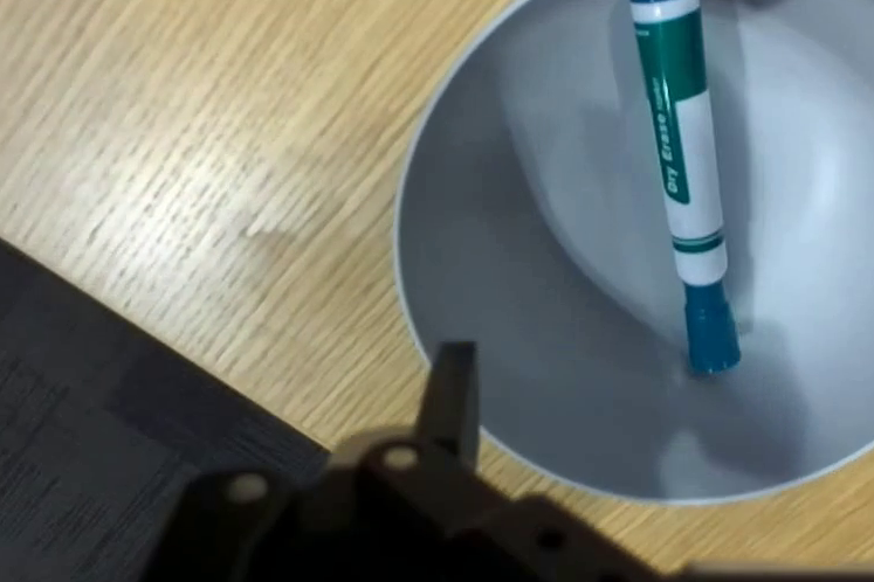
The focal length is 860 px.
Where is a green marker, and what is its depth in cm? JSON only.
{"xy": [690, 147], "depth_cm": 26.0}
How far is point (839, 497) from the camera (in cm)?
35.9
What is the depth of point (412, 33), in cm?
27.1
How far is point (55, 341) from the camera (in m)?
1.131
